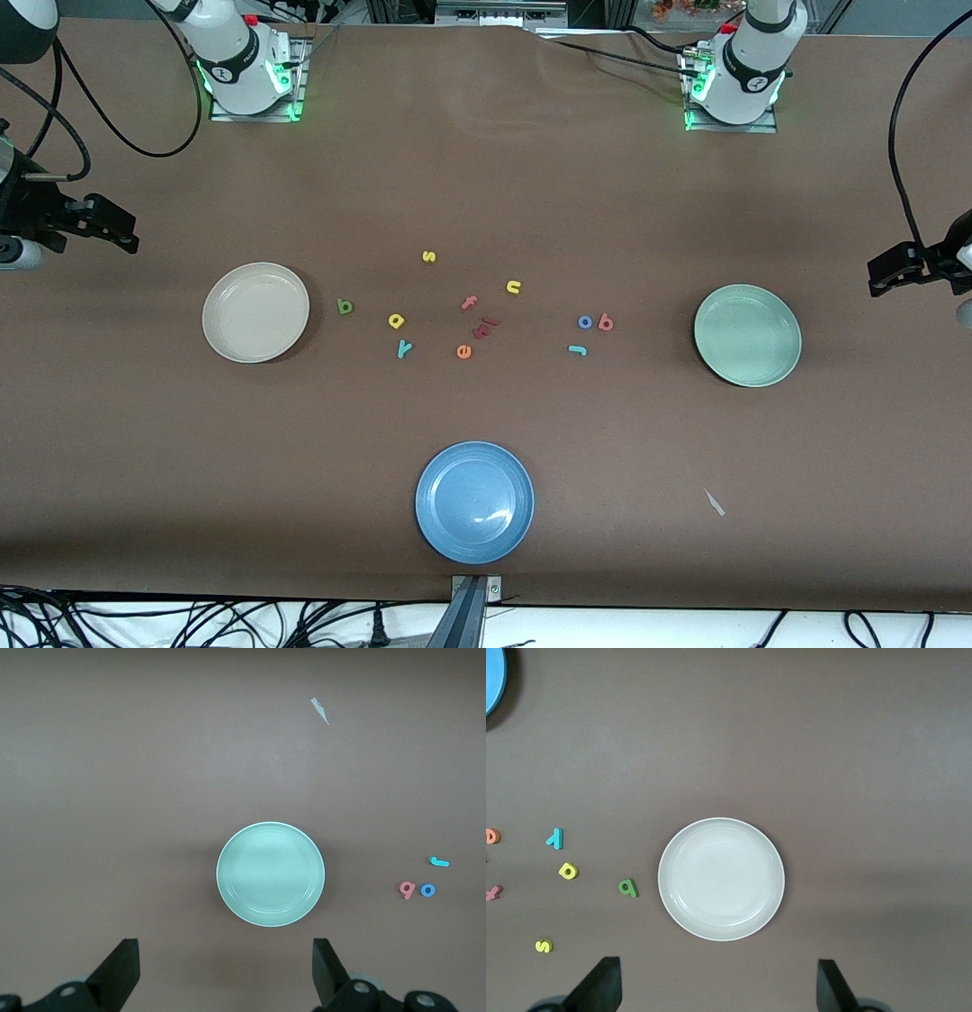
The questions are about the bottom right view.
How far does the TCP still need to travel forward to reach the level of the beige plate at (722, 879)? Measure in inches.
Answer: ~14.8 inches
